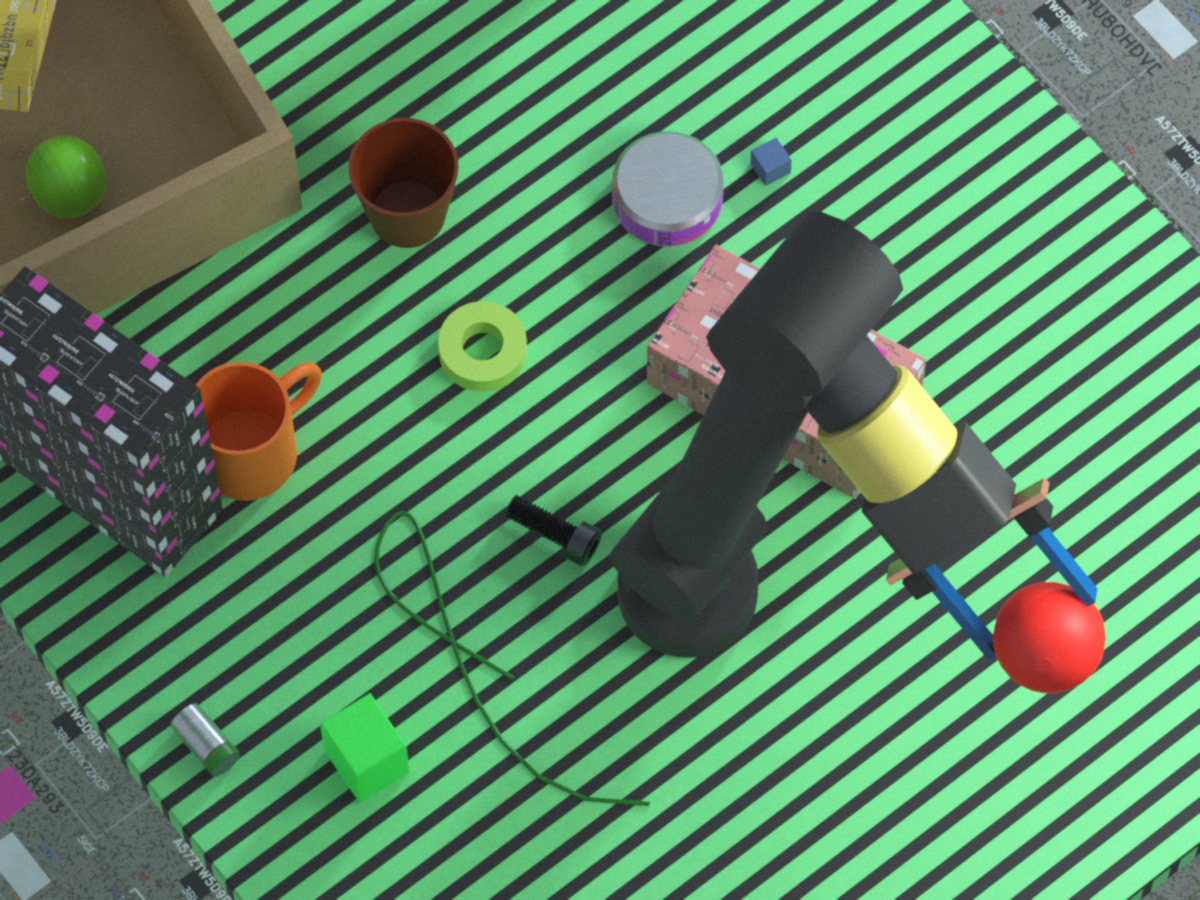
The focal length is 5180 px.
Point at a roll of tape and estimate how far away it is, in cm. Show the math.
Position in the image: (491, 368)
Endpoints: (482, 302), (482, 391)
Apparent size = 391 - 302 = 89 px
True size ≈ 7.0 cm
Distance from the camera = focal length * true size / apparent size = 5180 * 7.0 / 89 = 407.4 cm
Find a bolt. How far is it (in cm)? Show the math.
Position in the image: (556, 529)
Endpoints: (507, 506), (595, 550)
Apparent size = sqrt((595 - 507)^2 + (550 - 506)^2) = 98 px
True size ≈ 7.6 cm
Distance from the camera = focal length * true size / apparent size = 5180 * 7.6 / 98 = 401.7 cm
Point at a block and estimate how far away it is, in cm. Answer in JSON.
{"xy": [770, 161], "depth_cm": 396.7}
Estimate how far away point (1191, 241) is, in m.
4.942
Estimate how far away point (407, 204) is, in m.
3.975
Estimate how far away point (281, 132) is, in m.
3.871
